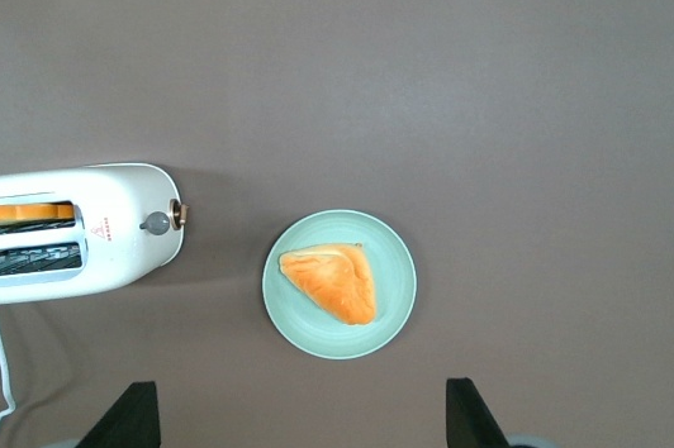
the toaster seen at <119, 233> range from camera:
483 millimetres.
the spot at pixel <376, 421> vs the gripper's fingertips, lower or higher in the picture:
Lower.
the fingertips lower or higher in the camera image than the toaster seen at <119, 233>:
Lower.
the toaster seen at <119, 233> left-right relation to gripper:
Left.
